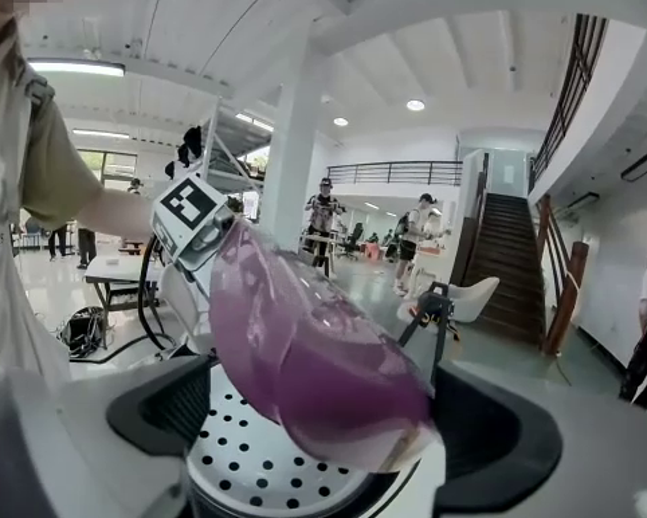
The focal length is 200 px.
- Which is nearer to the camera, would you say: the surface at x=301, y=188 or the surface at x=430, y=295?
- Should be the surface at x=430, y=295.
- Looking at this photo, what's the depth of the surface at x=211, y=113?
- Somewhere near 1.07 m.
- am i right that the surface at x=380, y=118 is further from camera than the surface at x=191, y=322
Answer yes or no.
- Yes
- Depth estimate for the surface at x=479, y=349, please.
- That's 1.65 m.
- How far is the surface at x=487, y=203 from me, looking through this camera?
- Close to 4.10 m.
- Q: distance between the surface at x=191, y=322 and the surface at x=211, y=113?
- approx 1.30 m
- Distance between the surface at x=487, y=203 and the surface at x=380, y=118 please
- Looks like 4.62 m.
